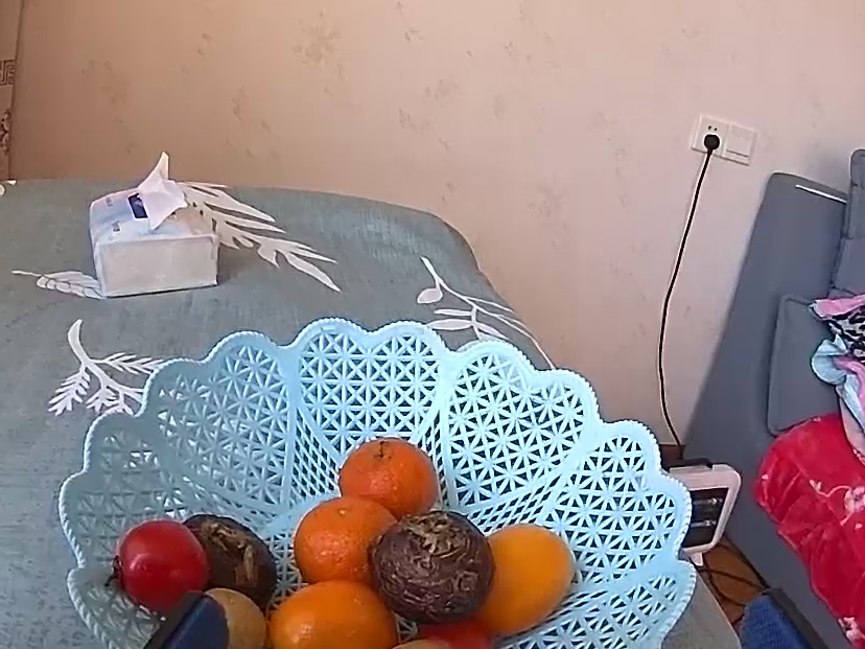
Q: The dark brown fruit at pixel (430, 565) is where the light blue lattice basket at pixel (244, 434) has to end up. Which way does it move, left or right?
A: right
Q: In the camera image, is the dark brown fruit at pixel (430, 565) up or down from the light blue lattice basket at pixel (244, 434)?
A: down
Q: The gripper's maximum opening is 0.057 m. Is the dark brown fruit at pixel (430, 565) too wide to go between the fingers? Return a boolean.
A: false
